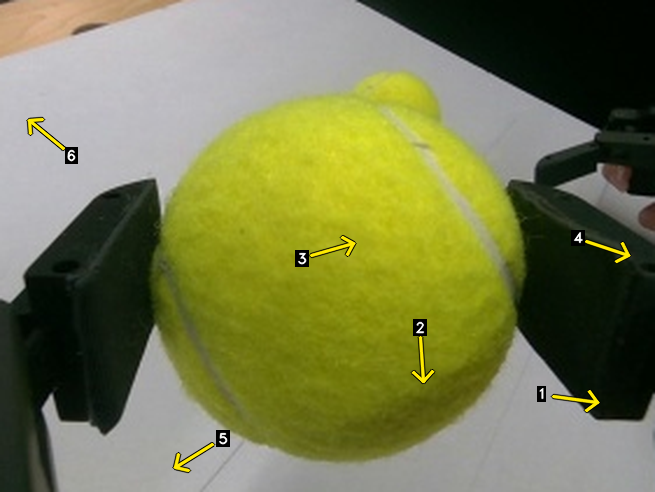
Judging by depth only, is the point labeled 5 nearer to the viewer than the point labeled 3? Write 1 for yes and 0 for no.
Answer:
0
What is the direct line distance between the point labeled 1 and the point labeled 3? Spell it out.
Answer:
Five centimetres
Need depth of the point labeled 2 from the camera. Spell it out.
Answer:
Eight centimetres
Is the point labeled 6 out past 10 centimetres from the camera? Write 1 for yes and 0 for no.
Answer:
1
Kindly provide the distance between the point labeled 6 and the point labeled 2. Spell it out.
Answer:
Thirty-two centimetres
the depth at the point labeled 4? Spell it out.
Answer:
Eight centimetres
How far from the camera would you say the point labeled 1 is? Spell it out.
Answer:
Eight centimetres
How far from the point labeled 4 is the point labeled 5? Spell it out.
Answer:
Nineteen centimetres
